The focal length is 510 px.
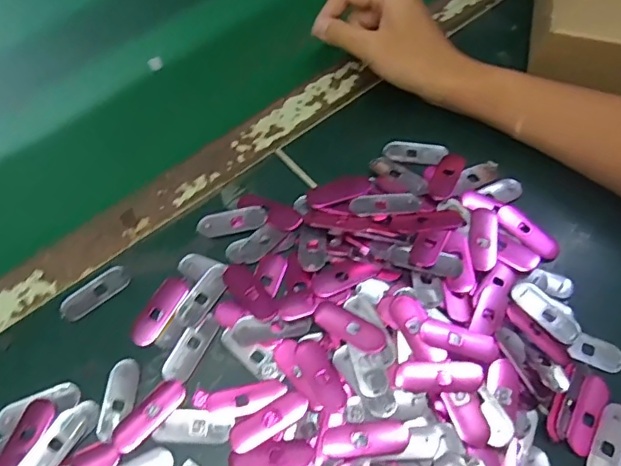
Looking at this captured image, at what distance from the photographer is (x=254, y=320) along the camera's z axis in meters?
0.336

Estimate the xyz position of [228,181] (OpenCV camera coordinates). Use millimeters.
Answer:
(-63, -40, 397)

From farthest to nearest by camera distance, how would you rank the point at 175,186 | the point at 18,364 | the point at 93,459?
1. the point at 175,186
2. the point at 18,364
3. the point at 93,459

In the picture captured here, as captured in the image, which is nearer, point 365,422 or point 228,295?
point 365,422

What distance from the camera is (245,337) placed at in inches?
13.06

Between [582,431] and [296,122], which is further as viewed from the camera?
[296,122]

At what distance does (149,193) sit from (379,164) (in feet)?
0.588

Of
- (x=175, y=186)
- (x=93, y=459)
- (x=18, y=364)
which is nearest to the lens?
(x=93, y=459)

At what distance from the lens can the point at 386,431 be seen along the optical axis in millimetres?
295

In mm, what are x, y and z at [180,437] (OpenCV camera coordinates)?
(-78, 123, 301)

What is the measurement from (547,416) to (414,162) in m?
0.202

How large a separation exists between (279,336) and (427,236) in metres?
0.123

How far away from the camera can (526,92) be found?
0.376 metres

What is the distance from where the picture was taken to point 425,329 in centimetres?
31.8

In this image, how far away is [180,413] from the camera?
0.308 m

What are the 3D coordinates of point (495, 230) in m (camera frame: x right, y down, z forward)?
(0.129, -0.002, 0.358)

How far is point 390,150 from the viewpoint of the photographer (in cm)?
40.6

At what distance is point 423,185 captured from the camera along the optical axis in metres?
0.384

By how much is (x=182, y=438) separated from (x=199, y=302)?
0.088m

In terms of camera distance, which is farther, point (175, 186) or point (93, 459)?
point (175, 186)

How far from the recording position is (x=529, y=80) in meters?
0.381

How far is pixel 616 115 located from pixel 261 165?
25.3 centimetres

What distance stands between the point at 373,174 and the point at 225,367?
0.182 metres
